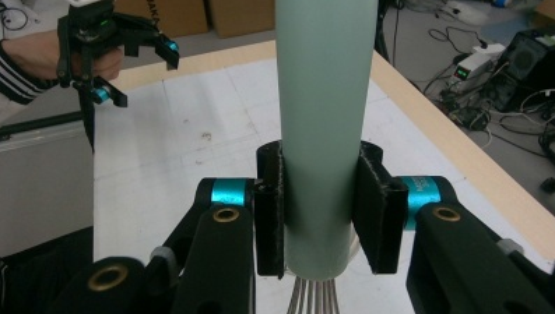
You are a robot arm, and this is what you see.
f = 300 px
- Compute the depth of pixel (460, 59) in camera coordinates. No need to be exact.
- 70 inches
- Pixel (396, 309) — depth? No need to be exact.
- 13 inches
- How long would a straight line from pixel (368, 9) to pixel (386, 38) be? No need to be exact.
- 87 inches
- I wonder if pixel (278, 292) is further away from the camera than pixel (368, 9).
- Yes
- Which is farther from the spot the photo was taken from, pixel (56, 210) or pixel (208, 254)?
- Pixel (56, 210)
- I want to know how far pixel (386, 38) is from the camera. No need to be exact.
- 79 inches
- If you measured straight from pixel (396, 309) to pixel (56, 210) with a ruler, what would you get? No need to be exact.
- 51 inches
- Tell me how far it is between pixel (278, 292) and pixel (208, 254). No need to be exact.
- 12 inches
